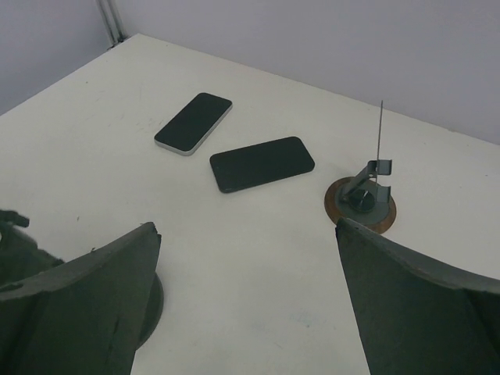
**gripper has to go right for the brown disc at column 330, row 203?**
Yes.

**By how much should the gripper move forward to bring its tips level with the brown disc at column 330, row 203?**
16.4 cm.

